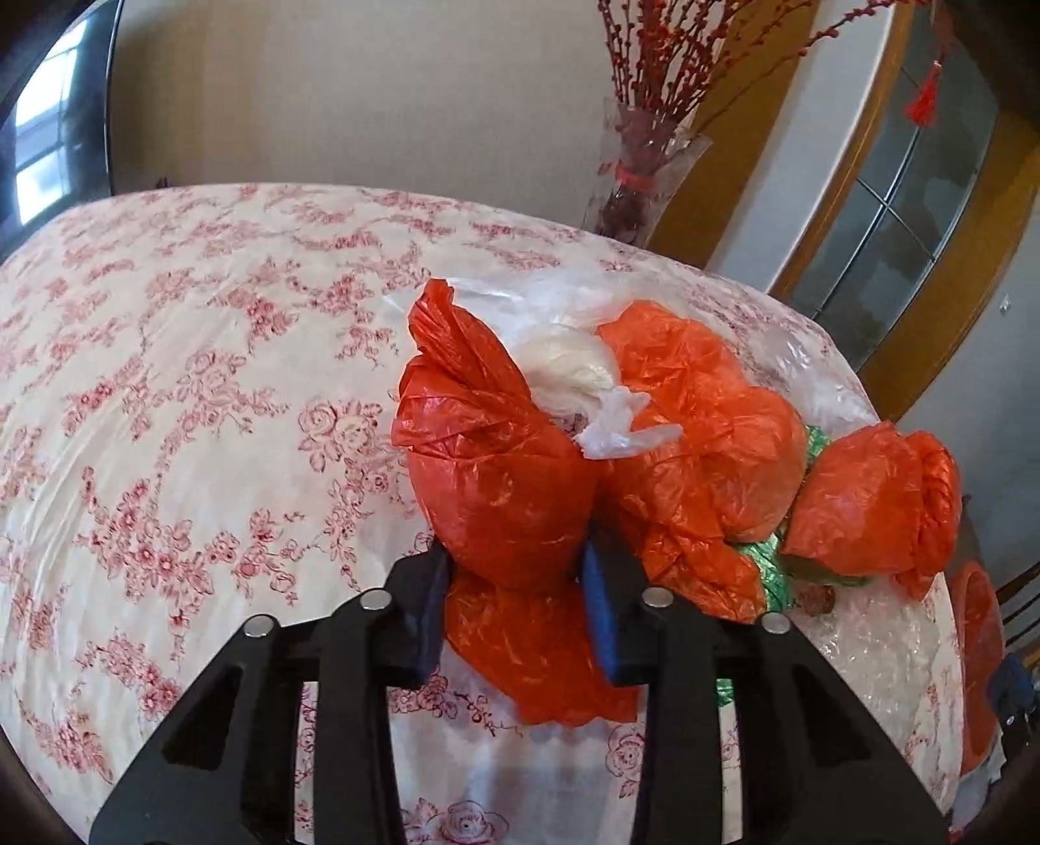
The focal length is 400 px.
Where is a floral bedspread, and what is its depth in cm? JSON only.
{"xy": [203, 353], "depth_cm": 15.3}
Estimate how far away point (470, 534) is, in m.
0.095
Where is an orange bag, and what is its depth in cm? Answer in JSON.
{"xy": [504, 485], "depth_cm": 9.3}
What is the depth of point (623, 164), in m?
0.380
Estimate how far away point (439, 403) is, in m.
0.097
